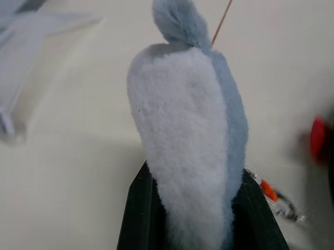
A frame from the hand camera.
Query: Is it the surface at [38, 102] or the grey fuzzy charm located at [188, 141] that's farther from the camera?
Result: I think the surface at [38, 102].
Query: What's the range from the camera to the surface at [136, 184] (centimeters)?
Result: Depth: 6.7 centimeters.
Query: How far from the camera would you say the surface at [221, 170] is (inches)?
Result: The surface at [221, 170] sits about 2.3 inches away.
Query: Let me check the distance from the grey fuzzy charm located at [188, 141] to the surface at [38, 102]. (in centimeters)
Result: That's roughly 26.0 centimeters.
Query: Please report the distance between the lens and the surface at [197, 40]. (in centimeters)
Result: Depth: 6.1 centimeters.
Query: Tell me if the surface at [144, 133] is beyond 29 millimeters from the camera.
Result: Yes
